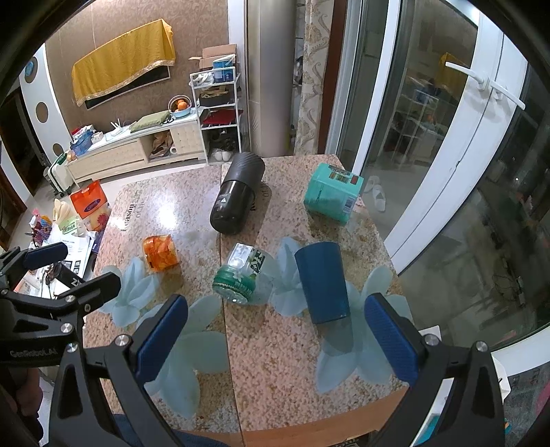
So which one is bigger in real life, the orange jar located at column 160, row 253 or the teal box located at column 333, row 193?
The teal box.
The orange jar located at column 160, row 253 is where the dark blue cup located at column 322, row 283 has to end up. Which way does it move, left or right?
Left.
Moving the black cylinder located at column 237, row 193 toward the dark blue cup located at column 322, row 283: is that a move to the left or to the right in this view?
Right.
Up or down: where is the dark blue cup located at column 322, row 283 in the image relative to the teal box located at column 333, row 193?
Down.
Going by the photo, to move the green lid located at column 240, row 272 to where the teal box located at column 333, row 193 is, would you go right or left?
Right.
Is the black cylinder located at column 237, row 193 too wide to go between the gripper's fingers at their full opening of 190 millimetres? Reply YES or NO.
NO.
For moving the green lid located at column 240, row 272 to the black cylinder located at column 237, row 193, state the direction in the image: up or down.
Up.
